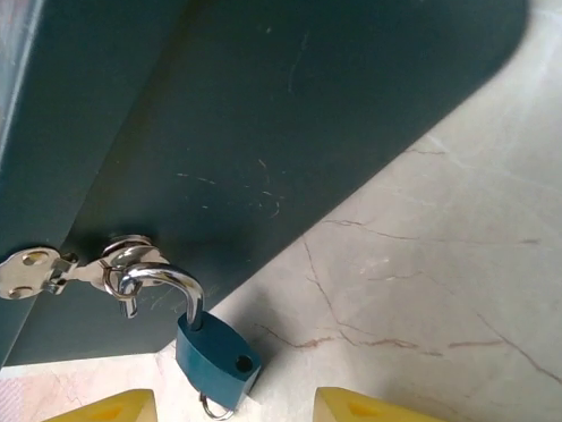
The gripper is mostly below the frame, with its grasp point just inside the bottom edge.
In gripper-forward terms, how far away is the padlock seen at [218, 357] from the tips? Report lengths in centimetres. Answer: around 2.0 cm
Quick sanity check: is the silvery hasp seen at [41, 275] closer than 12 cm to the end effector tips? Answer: yes
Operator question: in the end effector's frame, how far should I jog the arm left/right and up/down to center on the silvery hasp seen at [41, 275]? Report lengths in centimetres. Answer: left by 4.1 cm, up by 2.5 cm
